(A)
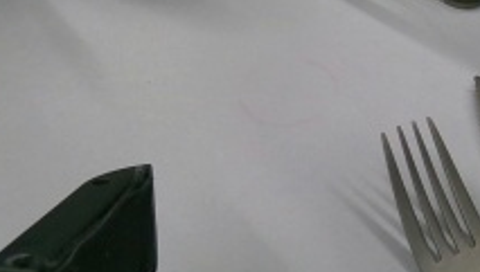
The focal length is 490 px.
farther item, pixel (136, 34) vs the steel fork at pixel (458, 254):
pixel (136, 34)
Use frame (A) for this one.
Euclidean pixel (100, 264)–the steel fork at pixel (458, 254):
0.10 m
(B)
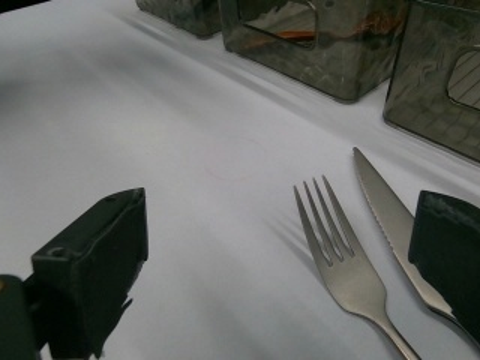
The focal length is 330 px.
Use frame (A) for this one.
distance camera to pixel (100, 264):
0.07 m
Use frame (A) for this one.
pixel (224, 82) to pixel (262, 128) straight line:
0.03 m
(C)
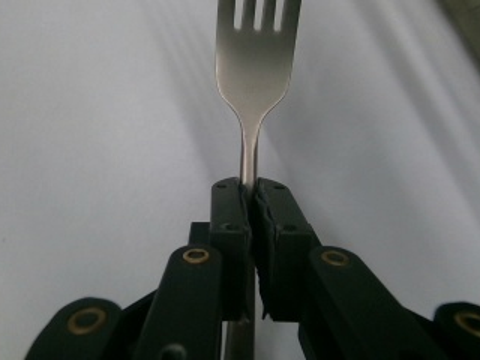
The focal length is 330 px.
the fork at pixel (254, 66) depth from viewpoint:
0.08 m
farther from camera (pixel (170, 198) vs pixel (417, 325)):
pixel (170, 198)
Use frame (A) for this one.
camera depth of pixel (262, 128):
0.18 m
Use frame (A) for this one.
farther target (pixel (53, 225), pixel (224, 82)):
pixel (224, 82)
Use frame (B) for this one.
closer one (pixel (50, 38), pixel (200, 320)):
pixel (200, 320)
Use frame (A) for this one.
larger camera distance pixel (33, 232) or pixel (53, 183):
pixel (53, 183)
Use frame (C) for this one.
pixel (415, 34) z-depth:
0.14 m
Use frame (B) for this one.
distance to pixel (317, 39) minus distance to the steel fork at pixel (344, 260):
0.08 m
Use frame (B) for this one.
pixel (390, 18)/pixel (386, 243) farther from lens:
pixel (390, 18)
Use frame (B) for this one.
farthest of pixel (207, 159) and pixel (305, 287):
pixel (207, 159)
